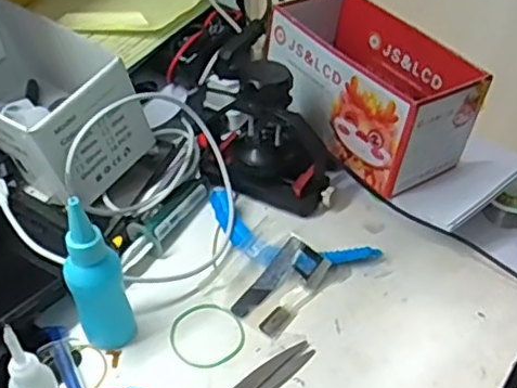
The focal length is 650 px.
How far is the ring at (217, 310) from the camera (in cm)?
46.0
